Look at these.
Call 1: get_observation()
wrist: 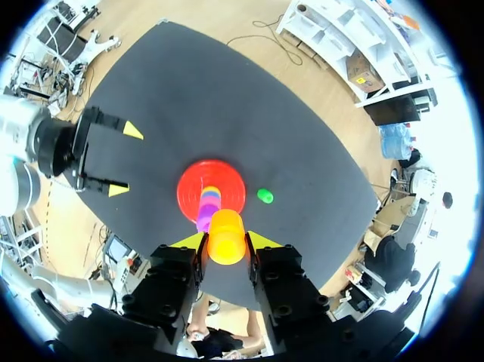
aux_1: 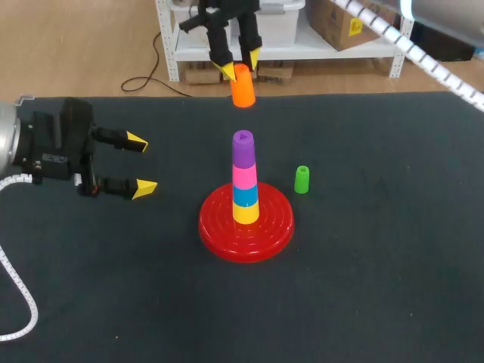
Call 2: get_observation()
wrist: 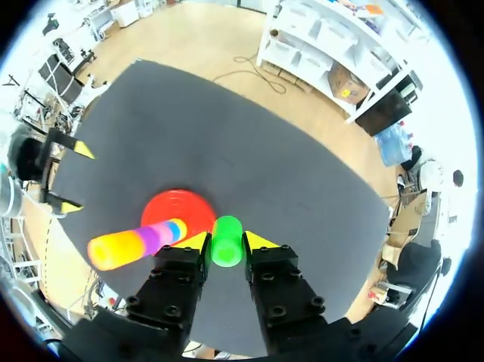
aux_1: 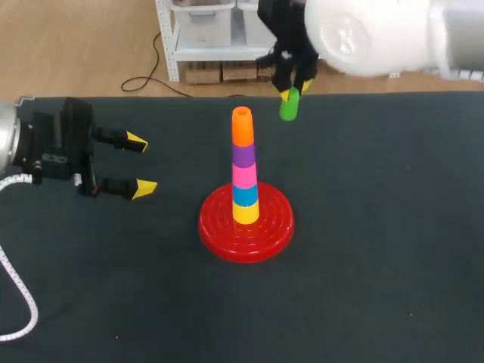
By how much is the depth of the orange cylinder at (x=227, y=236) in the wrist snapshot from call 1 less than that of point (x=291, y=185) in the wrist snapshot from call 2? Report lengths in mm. 250mm
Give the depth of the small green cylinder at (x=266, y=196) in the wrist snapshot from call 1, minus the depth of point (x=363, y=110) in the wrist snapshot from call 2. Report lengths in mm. -646mm
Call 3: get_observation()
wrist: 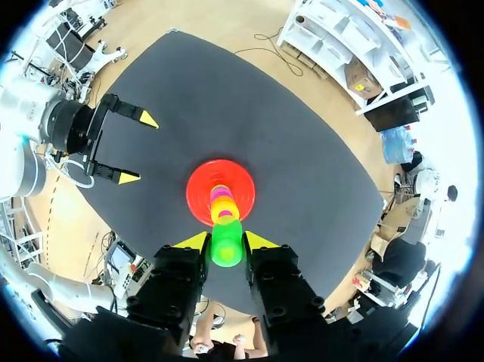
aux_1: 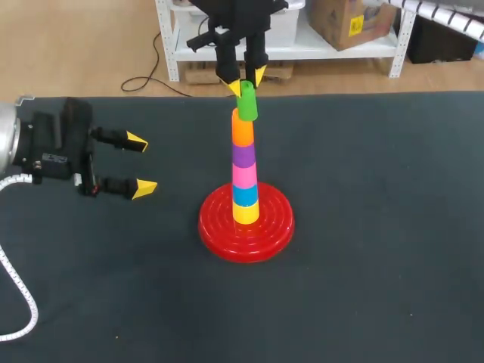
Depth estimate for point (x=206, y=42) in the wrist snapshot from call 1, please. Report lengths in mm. 350mm
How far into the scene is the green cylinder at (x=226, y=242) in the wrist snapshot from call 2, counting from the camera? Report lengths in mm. 107mm
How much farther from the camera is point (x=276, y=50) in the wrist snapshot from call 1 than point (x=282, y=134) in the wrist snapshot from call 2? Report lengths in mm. 688mm
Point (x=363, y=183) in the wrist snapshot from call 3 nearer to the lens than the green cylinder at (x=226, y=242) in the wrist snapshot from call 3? no
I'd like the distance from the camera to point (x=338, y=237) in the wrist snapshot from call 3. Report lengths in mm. 437mm
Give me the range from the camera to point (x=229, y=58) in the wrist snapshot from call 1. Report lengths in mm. 365mm
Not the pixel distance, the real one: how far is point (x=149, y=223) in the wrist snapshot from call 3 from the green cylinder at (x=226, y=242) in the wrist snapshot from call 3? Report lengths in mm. 377mm
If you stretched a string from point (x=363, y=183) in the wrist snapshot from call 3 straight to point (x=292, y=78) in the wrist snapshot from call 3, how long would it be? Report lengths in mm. 1186mm
